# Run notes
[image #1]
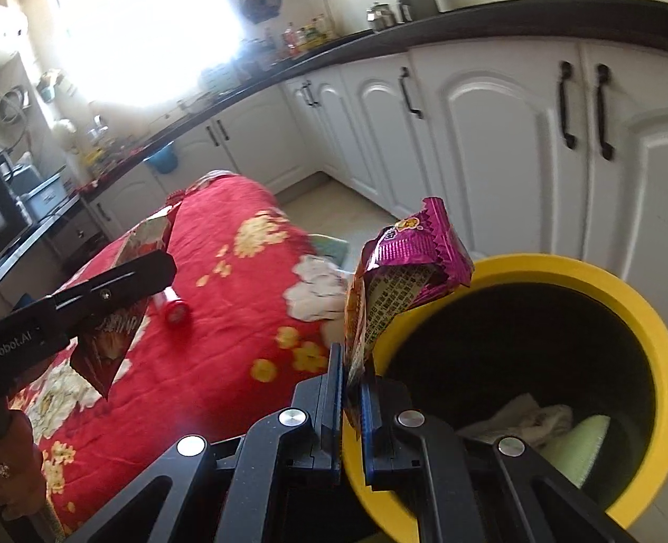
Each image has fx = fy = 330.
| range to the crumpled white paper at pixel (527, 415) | 33.4 centimetres. |
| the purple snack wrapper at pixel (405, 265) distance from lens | 8.7 centimetres. |
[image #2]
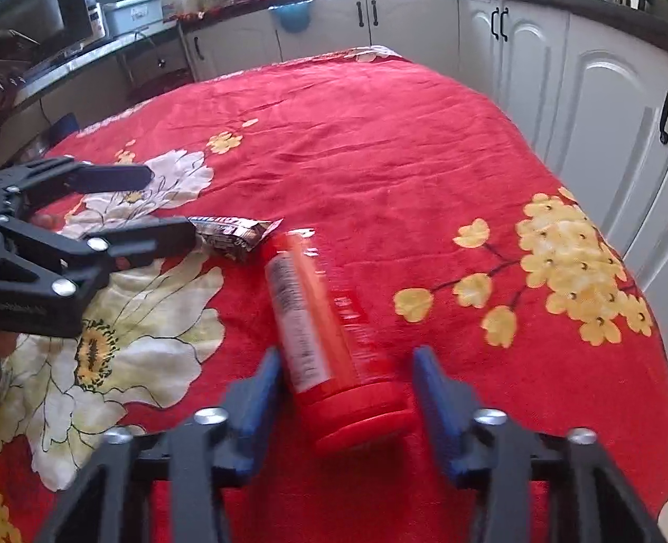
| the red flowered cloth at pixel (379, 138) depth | 22.3 centimetres. |
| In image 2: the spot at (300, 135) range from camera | 24.7 centimetres. |
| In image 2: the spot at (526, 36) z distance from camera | 63.6 centimetres. |
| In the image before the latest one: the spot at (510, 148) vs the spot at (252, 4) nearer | The spot at (510, 148). |
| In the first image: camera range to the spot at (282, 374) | 22.9 centimetres. |
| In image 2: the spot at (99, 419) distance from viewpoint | 11.2 centimetres. |
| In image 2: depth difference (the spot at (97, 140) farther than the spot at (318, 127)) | 16.3 centimetres. |
